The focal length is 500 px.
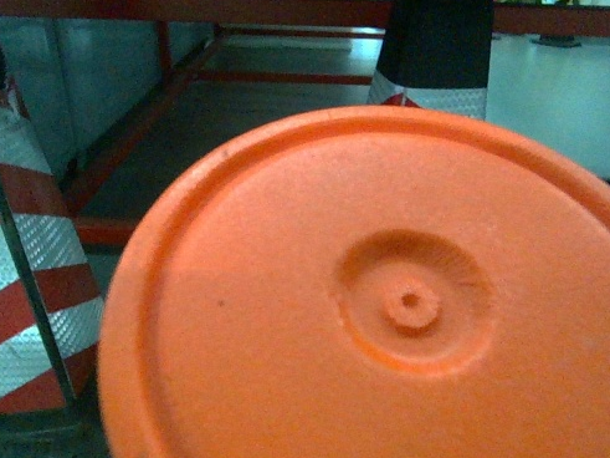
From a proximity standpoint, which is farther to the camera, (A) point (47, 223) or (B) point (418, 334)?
(A) point (47, 223)

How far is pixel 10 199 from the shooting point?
1.773ft

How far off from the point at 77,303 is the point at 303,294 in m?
0.676

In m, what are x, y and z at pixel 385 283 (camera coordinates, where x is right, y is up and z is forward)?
(0.013, -0.009, 0.080)

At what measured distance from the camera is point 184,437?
70 millimetres

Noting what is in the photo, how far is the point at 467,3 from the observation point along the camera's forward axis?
0.535 metres

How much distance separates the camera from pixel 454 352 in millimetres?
77

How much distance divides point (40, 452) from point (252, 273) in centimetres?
71.8

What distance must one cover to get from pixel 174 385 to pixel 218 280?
0.056ft

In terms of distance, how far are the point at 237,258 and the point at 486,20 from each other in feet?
1.824

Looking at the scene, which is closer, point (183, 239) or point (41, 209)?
point (183, 239)

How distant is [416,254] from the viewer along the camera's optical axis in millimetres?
83

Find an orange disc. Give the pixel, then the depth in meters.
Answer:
(403, 331), 0.076 meters

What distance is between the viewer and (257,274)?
0.080 m

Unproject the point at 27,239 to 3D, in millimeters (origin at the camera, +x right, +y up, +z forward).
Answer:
(-320, -12, 565)

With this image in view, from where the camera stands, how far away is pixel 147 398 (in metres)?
0.072

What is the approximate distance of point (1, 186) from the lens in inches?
20.78

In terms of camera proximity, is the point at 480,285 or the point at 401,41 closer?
the point at 480,285
